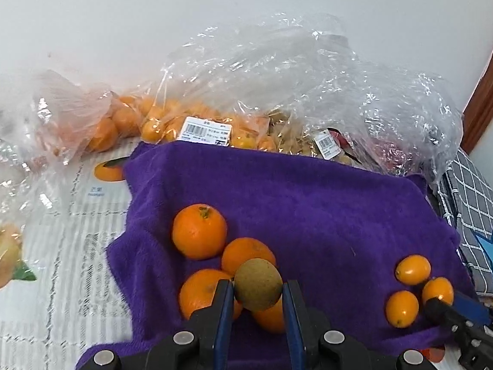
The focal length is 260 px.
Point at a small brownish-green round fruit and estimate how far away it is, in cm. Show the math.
Location: (257, 281)
Endpoints: (255, 258), (261, 311)
Apparent size = sqrt((261 - 255)**2 + (311 - 258)**2) = 53 px
Real size ~ 2.5 cm
Depth = focal length * real size / apparent size = 260 * 2.5 / 53 = 12.3 cm
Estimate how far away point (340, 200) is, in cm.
30.3
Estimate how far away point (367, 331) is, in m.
0.196
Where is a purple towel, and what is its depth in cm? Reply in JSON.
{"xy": [338, 227], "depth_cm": 27.1}
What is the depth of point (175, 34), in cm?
27.3
